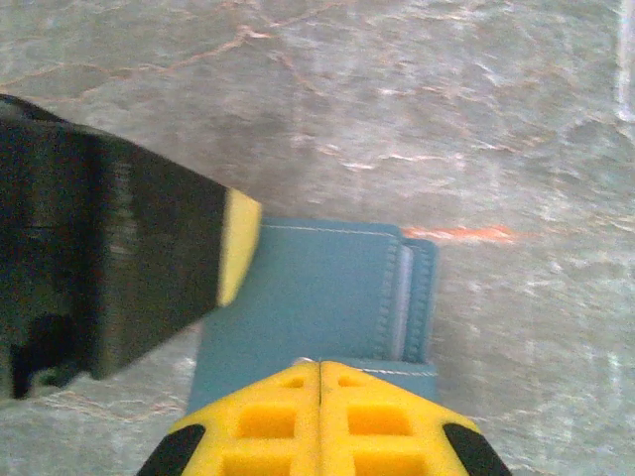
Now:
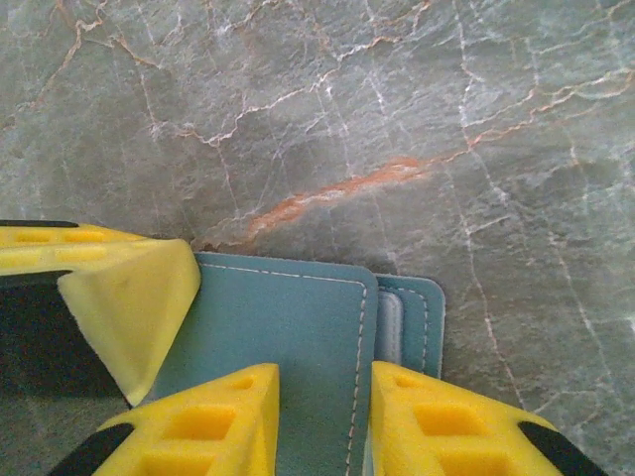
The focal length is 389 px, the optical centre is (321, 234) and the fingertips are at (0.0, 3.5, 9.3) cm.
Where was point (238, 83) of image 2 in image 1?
[389, 133]
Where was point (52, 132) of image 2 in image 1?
[176, 102]
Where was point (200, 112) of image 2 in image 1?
[348, 141]
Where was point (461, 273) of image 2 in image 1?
[521, 309]
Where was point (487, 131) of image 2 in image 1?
[558, 227]
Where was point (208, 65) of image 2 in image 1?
[367, 111]
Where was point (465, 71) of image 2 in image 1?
[554, 188]
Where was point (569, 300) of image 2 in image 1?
[582, 340]
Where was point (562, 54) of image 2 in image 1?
[608, 197]
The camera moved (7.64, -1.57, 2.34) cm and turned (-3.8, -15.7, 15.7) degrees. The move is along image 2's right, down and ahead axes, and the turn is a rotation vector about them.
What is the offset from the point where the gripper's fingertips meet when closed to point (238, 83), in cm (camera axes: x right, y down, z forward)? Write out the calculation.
Match in image 1: (389, 133)
Lens distortion: small
Corrected for the turn = (389, 133) rotated by (3.8, 15.7, -15.7) degrees = (471, 64)
Parallax in x = 471 − 238 = 233 px
Pixels from centre = 471 − 321 = 150 px
Depth = (focal length × move right − pixels from centre × move ahead) / parallax = (389 × 7.64 − 150 × 2.34) / 233 = (2971.96 − 351) / 233 = 2620.96 / 233 = 11.2 cm
Right of the camera = (x − centre x) × depth / focal length = (238 − 321) × 11.2 / 389 = -2.4 cm
Down from the camera = (y − centre y) × depth / focal length = (83 − 234) × 11.2 / 389 = -4.3 cm
From the fingertips = (right, down, depth) − fingertips = (-2.4, -4.3, 11.2) − (0.0, 3.5, 9.3) = (-2.4, -7.8, 1.9) cm
Between the fingers? no
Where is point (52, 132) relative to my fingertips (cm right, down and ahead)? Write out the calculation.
Match in image 1: (176, 102)
Lens distortion: small
Corrected for the turn = (176, 102) rotated by (3.8, 15.7, -15.7) degrees = (254, 112)
Parallax in x = 254 − 52 = 202 px
Pixels from centre = 254 − 321 = -67 px
Depth = (focal length × move right − pixels from centre × move ahead) / parallax = (389 × 7.64 − (-67) × 2.34) / 202 = (2971.96 − (-156.78)) / 202 = 3128.74 / 202 = 15.5 cm
Right of the camera ≈ -10.9 cm
Down from the camera ≈ -4.1 cm
From the fingertips = (right, down, depth) − fingertips = (-10.9, -4.1, 15.5) − (0.0, 3.5, 9.3) = (-10.9, -7.6, 6.2) cm
Between the fingers? no
